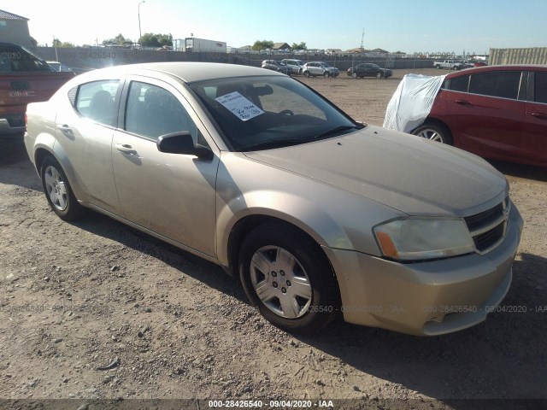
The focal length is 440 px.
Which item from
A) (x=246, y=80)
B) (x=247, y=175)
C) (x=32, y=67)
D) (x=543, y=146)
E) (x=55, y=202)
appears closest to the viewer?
(x=247, y=175)

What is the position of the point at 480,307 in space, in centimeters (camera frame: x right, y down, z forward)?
(119, 59, 253)

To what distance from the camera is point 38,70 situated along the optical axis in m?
9.16

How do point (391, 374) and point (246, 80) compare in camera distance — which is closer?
point (391, 374)

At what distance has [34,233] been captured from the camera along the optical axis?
4.40 meters

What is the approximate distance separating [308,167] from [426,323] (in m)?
1.12

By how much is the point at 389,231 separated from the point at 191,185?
56.1 inches

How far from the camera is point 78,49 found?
33.6 metres

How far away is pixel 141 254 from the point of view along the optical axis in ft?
13.1

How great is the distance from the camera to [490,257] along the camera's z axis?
248 cm

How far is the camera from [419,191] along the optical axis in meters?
2.54

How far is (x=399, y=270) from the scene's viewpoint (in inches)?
89.1

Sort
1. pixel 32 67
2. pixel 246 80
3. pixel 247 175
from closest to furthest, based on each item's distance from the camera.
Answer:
pixel 247 175 < pixel 246 80 < pixel 32 67

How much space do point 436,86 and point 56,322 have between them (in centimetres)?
628

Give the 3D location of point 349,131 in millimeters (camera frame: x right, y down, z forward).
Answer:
(633, -605, 3631)

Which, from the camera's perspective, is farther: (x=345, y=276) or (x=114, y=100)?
(x=114, y=100)

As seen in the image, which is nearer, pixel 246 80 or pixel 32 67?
pixel 246 80

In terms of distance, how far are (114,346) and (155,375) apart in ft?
1.37

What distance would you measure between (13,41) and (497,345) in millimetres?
39878

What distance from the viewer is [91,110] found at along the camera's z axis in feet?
13.3

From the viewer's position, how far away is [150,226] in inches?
139

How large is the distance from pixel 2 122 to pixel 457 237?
34.0 ft

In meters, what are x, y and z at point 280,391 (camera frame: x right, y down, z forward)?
(0.04, 1.02, 2.40)
